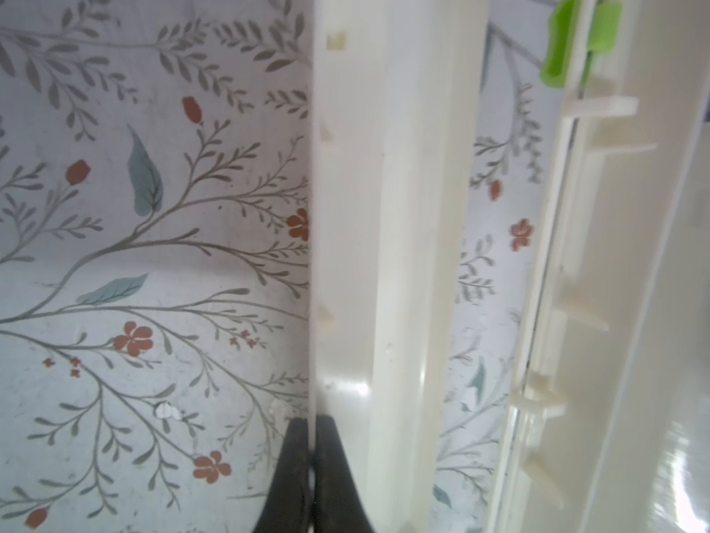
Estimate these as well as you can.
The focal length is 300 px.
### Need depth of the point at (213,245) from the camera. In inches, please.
5.0

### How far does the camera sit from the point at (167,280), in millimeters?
123

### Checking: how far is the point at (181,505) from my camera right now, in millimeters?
146

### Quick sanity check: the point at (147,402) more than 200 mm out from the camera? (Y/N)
N

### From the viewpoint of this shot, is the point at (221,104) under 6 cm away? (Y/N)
N

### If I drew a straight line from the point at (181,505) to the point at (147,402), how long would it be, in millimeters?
59

